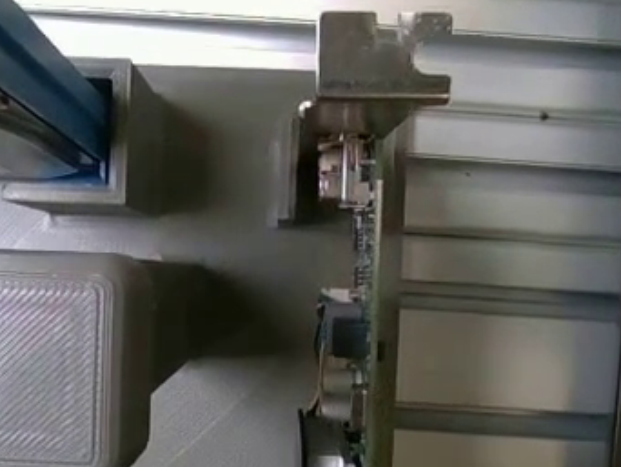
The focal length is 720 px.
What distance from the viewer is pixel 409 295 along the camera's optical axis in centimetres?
23.3

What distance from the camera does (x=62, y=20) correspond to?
23.6 cm

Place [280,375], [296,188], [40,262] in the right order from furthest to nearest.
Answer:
[280,375]
[296,188]
[40,262]

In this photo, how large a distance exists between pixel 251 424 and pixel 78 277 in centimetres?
14.9

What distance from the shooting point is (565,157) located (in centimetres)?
23.6

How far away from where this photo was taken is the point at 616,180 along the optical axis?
0.236m

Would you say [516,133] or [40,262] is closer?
[40,262]

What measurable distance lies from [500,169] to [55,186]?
0.137 meters

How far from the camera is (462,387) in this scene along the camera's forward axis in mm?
231

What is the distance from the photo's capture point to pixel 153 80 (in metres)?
0.227

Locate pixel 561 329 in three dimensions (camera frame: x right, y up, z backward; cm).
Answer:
(8.1, -3.1, -23.3)

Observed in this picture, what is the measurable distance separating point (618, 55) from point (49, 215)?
0.188 m

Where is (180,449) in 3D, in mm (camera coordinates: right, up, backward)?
(-41, -68, -219)

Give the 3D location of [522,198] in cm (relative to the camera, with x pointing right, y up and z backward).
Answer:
(6.8, 1.1, -23.5)

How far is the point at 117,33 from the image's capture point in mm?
236

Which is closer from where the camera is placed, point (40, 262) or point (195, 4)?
point (40, 262)

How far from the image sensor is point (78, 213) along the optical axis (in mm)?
214

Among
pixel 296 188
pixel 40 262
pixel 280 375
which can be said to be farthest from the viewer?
pixel 280 375

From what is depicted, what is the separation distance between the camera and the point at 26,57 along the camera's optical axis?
13.1 centimetres

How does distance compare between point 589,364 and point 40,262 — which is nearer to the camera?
point 40,262

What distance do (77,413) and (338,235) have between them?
0.496 ft

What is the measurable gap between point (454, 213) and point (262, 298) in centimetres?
6.8
